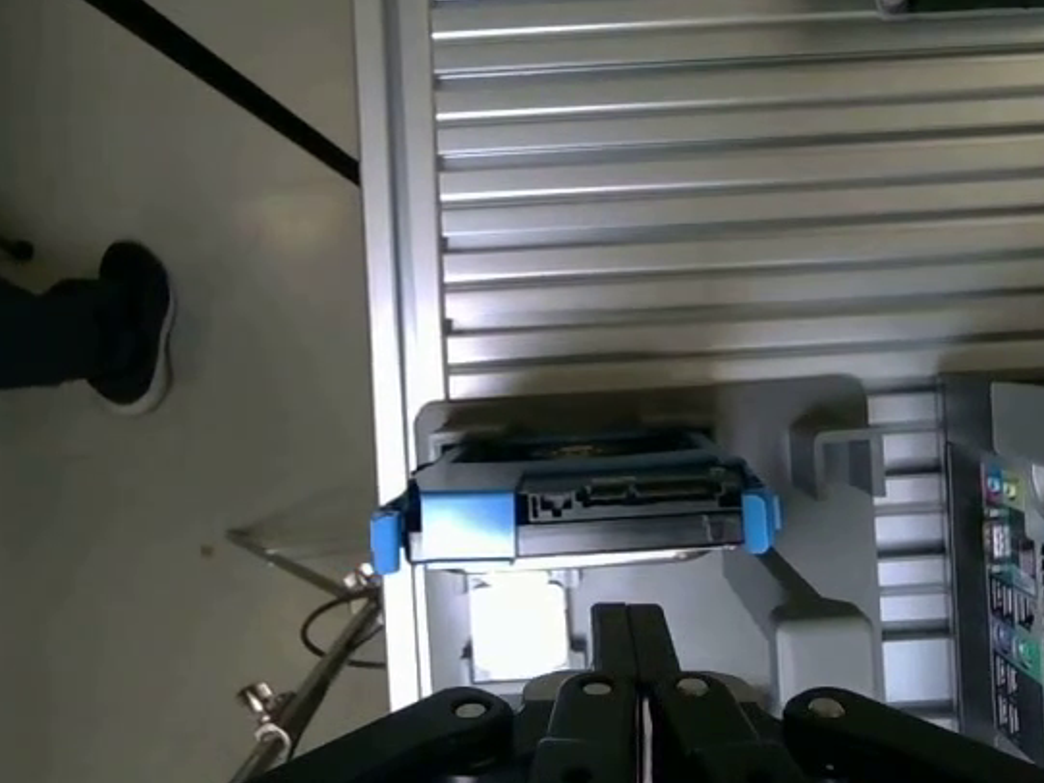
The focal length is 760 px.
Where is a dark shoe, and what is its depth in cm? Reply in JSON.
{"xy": [132, 269], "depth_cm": 116.8}
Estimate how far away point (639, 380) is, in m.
0.369
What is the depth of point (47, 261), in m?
1.222
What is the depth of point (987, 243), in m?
0.367
